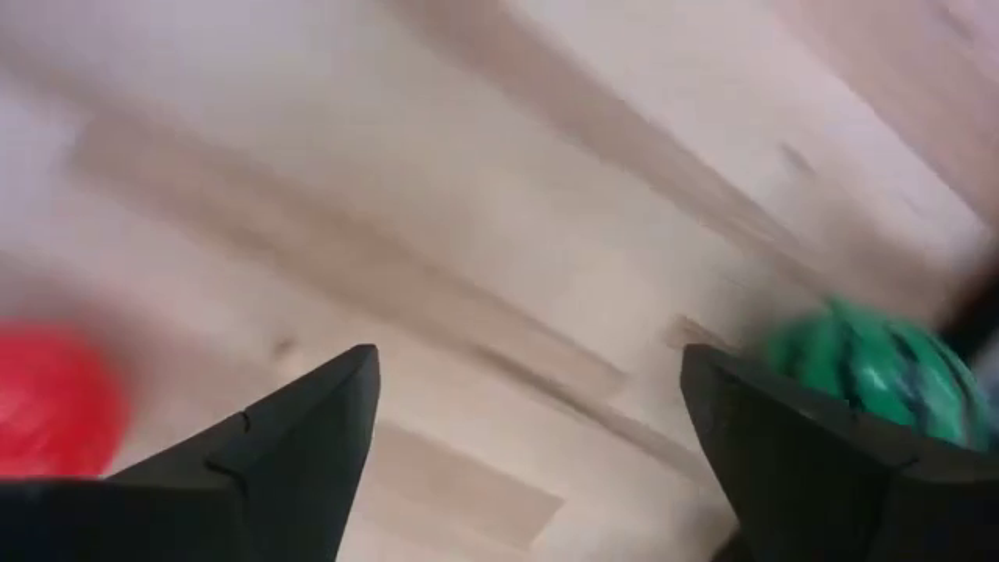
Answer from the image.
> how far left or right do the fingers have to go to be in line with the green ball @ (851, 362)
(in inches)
3.7 inches to the right
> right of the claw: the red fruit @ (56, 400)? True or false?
false
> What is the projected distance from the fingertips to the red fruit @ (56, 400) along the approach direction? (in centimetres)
~1.2 centimetres
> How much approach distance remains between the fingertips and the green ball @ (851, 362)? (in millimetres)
~34 millimetres
